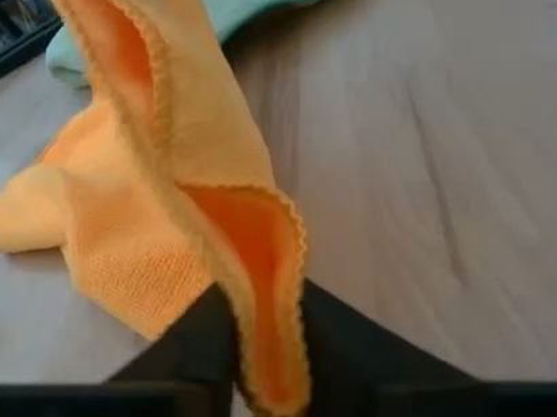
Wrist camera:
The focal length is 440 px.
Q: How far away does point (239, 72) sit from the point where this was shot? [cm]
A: That's 27.6 cm.
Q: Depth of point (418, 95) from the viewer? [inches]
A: Approximately 7.5 in.
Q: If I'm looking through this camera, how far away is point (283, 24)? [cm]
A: I'd estimate 29.4 cm.
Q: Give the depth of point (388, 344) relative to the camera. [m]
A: The depth is 0.071 m.
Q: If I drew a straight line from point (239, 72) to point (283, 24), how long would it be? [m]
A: I'd say 0.048 m.
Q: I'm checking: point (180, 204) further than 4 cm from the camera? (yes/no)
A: yes
